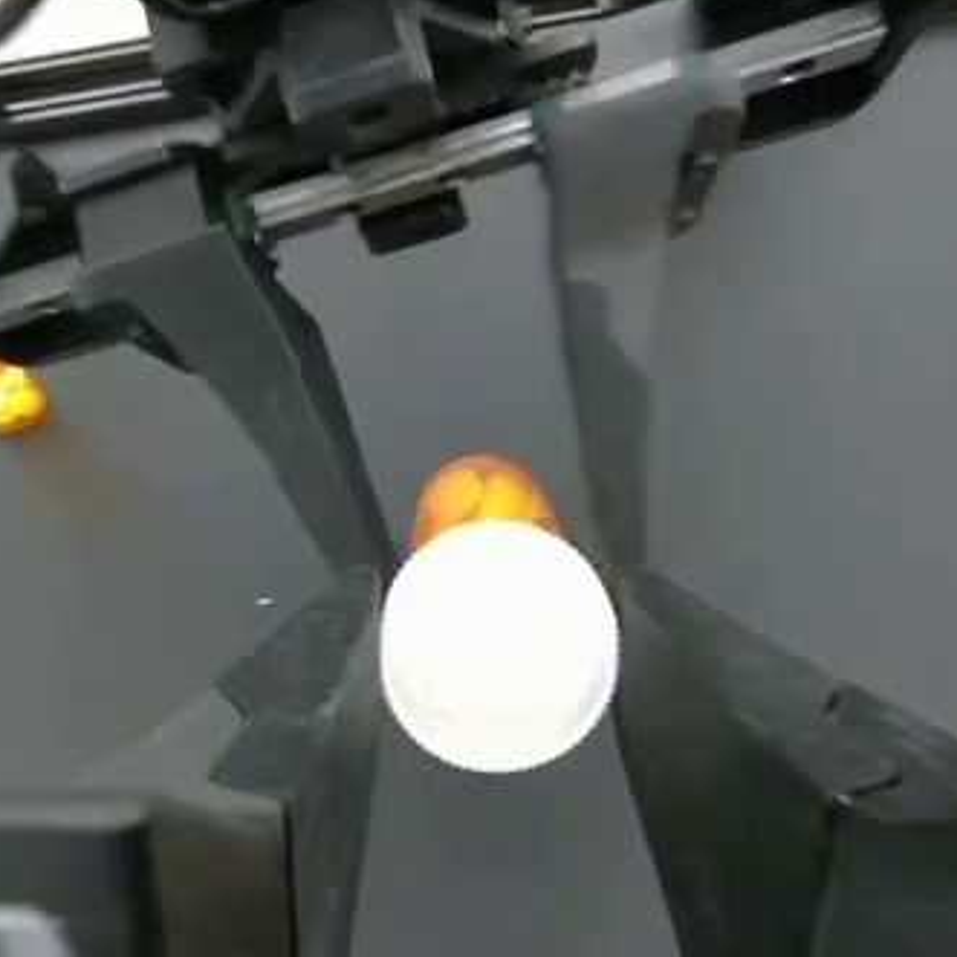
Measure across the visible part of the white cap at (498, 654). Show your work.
Real span ≈ 2.5 cm
Edge pixels: (498, 521), (498, 770)
Apparent span = 770 - 521 = 249 px
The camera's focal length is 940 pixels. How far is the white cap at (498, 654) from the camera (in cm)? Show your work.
Distance = focal length · real span / apparent span = 940 · 2.5 / 249 = 9.4 cm
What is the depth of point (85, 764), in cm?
26.1
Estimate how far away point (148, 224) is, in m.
0.147
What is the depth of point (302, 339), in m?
0.158
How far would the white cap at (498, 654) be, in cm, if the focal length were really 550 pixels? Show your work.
Distance = focal length · real span / apparent span = 550 · 2.5 / 249 = 5.5 cm
